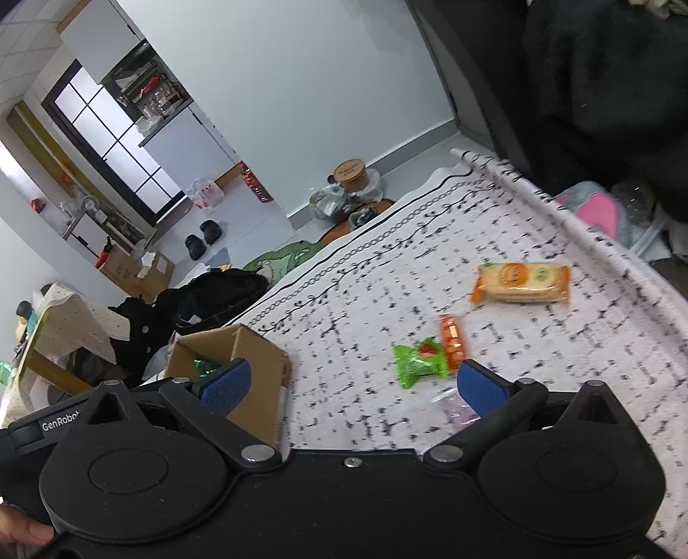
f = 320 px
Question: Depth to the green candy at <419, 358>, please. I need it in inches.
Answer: 11.5

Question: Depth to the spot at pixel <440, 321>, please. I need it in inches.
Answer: 12.6

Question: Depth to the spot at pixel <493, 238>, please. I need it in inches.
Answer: 13.7

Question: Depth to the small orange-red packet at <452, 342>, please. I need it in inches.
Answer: 11.4

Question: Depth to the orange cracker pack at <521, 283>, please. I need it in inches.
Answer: 10.9

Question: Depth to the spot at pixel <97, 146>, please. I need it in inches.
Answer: 82.8

